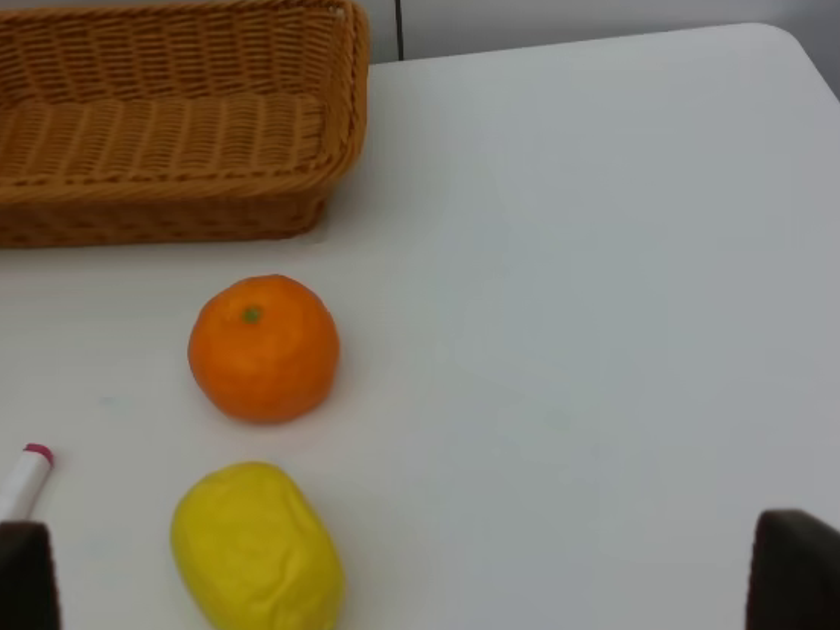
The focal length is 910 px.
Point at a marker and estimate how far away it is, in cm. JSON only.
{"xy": [12, 505], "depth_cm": 42.2}
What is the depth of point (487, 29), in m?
0.672
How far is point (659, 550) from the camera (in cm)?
39.2
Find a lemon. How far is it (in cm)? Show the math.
Pixel: (256, 556)
Edges: (199, 606), (322, 524)
Size in pixels = √((322 − 199)² + (606 − 524)²) = 148 px
Real size ≈ 5.5 cm
Depth = focal length × real size / size in pixels = 910 × 5.5 / 148 = 33.8 cm
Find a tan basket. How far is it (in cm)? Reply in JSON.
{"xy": [195, 119], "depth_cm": 63.0}
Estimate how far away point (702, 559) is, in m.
0.387
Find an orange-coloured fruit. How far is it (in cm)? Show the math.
Pixel: (262, 355)
Edges: (198, 384), (330, 318)
Size in pixels = √((330 − 198)² + (384 − 318)²) = 148 px
Real size ≈ 6.9 cm
Depth = focal length × real size / size in pixels = 910 × 6.9 / 148 = 42.4 cm
